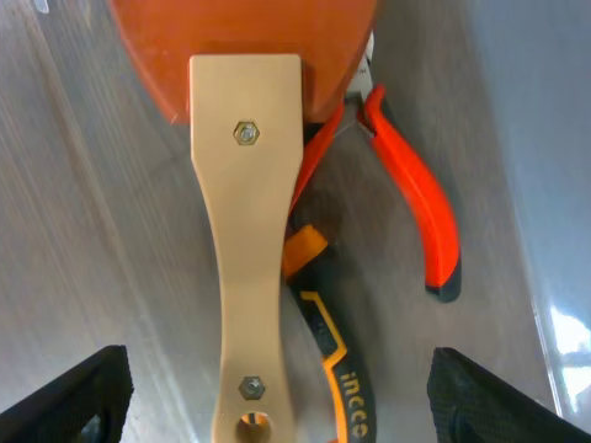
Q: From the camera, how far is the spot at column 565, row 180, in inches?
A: 6.5
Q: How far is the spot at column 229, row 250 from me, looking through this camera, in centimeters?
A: 12.0
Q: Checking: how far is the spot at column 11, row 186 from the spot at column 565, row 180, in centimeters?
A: 23.3
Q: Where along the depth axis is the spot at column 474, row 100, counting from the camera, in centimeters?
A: 16.2
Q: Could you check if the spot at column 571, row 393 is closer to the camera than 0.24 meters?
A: Yep.
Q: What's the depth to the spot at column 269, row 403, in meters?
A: 0.115
